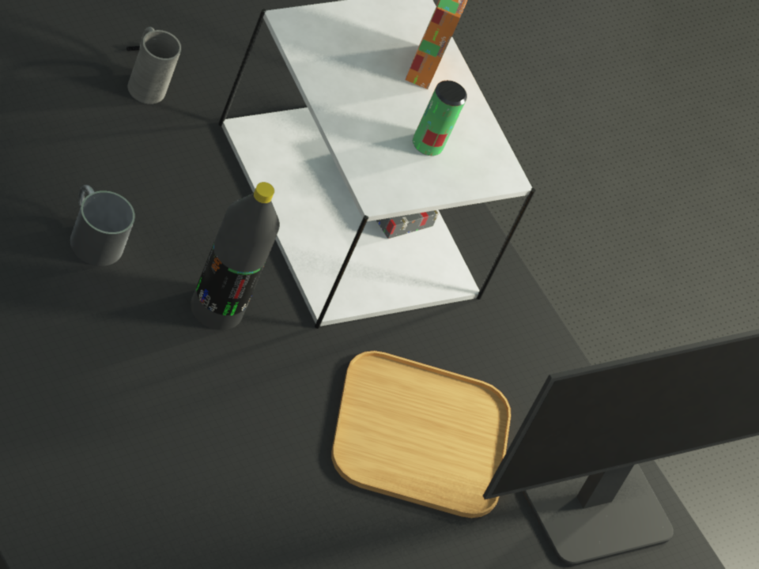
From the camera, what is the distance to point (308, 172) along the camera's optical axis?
217.08 inches

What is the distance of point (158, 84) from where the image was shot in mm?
5486

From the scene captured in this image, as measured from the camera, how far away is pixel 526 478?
5.035 meters

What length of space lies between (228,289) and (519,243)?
1548 mm

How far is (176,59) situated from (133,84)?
0.098 meters

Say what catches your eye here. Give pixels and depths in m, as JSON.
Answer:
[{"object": "box", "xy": [435, 42], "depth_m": 5.237}, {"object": "mug", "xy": [153, 65], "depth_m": 5.449}]

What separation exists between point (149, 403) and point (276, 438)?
20.9cm

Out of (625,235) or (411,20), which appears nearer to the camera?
(411,20)

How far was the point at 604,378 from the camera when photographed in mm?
4863

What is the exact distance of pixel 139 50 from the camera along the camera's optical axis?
547.2cm

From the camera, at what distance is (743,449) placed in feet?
21.238

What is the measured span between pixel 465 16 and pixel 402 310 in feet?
5.631

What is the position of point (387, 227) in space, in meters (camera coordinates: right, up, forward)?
(0.014, 0.096, 5.463)

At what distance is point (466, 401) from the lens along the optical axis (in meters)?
5.319

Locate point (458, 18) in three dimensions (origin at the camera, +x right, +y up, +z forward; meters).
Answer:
(0.125, 0.423, 5.187)

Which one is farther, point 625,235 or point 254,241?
point 625,235

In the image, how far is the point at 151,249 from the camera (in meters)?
5.330

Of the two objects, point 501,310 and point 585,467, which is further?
point 501,310
